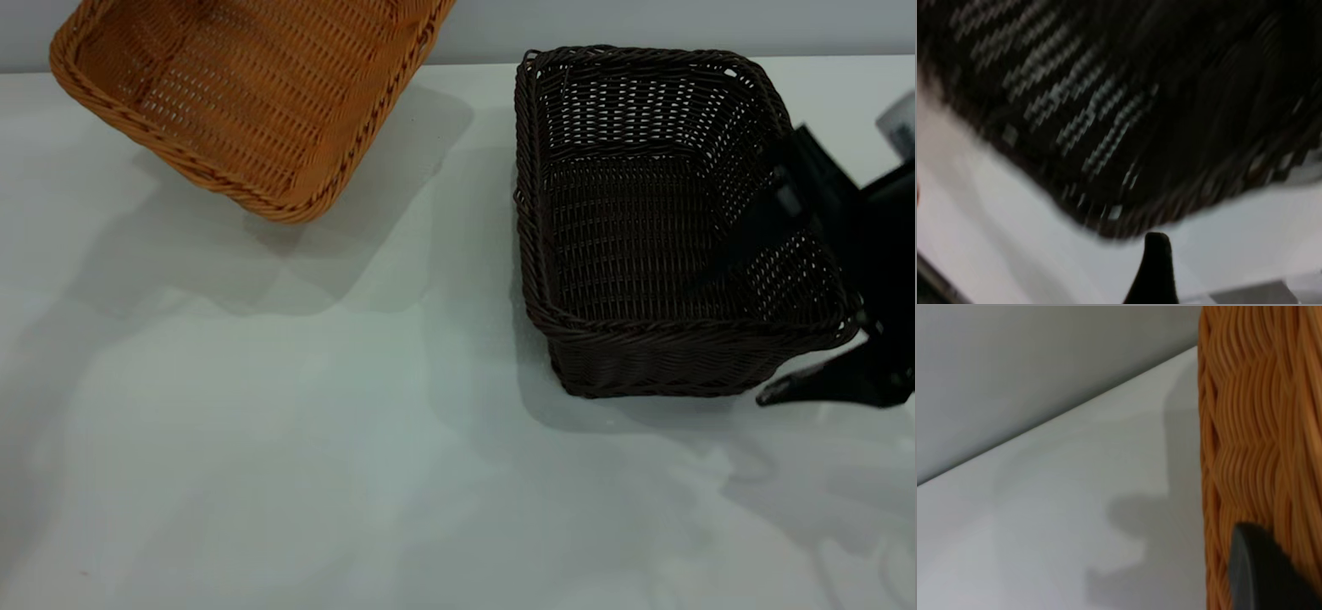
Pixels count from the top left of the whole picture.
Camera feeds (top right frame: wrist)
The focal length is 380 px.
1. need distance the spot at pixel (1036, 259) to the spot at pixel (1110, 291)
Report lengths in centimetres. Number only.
12.2
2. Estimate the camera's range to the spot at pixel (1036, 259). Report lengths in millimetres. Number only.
536
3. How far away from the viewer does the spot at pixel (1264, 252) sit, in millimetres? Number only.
299
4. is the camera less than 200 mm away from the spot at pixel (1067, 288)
no
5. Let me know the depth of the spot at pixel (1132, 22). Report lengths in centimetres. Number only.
24.1
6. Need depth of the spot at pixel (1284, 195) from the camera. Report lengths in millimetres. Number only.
260
